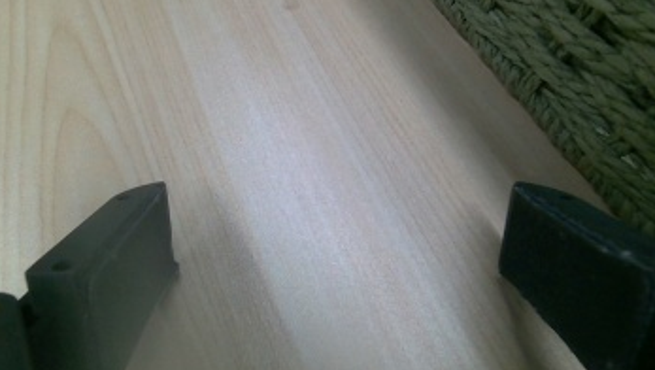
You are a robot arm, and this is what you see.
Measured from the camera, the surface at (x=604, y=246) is 2.6 inches away.
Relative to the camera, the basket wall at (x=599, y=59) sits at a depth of 3.9 inches.
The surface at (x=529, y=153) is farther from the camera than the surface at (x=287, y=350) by 1.1 inches.
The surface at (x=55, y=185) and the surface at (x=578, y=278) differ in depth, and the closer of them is the surface at (x=578, y=278).
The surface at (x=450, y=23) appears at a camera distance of 5.7 inches.
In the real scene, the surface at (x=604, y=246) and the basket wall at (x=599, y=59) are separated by 2.2 inches, point to point.
